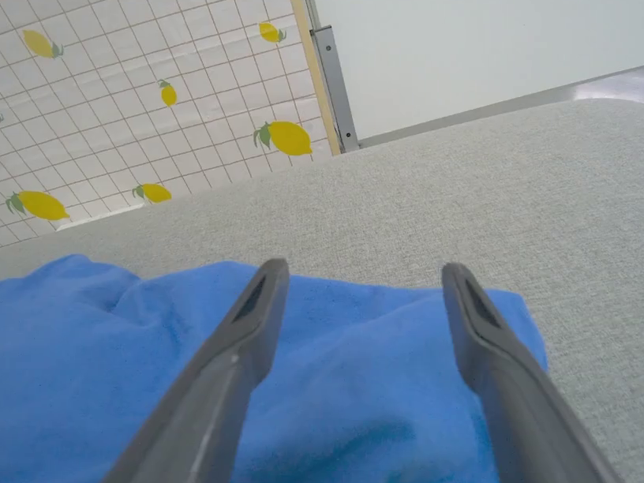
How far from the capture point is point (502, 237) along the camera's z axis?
0.21 metres

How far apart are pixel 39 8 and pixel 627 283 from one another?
92.5 centimetres

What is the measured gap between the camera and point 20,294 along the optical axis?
0.23 m

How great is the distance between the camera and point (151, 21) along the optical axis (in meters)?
0.71

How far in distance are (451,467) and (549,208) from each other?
165 mm

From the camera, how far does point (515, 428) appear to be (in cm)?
6.1

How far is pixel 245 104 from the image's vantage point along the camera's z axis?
812 millimetres

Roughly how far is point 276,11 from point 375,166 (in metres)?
0.54

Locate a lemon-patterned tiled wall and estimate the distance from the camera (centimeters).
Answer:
[43,95], 77.4 centimeters

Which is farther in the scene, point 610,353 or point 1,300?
point 1,300

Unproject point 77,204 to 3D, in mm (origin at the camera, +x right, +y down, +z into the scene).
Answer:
(-558, -84, 922)

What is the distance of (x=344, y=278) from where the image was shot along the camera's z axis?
218 millimetres

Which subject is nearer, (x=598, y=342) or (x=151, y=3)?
(x=598, y=342)

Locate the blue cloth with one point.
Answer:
[81,364]

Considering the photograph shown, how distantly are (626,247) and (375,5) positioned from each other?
0.87 meters

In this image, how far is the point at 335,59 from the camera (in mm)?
912

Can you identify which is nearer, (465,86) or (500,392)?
(500,392)

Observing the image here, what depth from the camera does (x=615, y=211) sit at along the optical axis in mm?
214

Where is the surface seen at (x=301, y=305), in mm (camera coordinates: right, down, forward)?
(-10, 31, 190)

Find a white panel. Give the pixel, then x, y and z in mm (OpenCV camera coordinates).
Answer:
(516,24), at (483, -541, 915)
